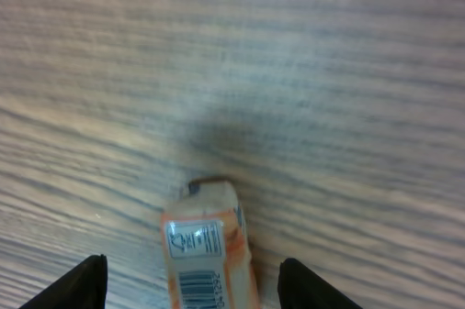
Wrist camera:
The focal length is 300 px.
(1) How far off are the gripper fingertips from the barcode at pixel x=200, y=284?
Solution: approximately 0.7 cm
